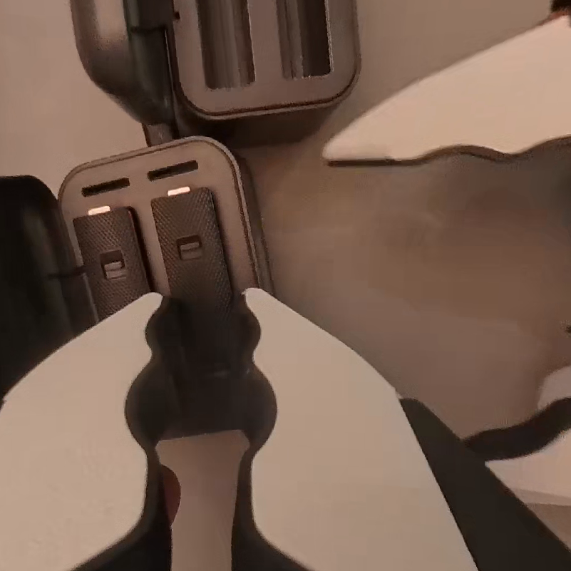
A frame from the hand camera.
spatial distance point (x=444, y=121) to point (x=6, y=62) (cm):
14.2
point (x=471, y=25)/point (x=444, y=121) closer to camera:
point (x=444, y=121)
point (x=147, y=257) range from camera (cm):
14.2
farthest of point (x=6, y=62) and point (x=74, y=274):
point (x=6, y=62)
point (x=202, y=322) camera depth (cm):
14.4
lens-to-point (x=6, y=362) distance (cm):
11.6
distance point (x=202, y=322) to point (x=147, y=257) (cm):
2.1
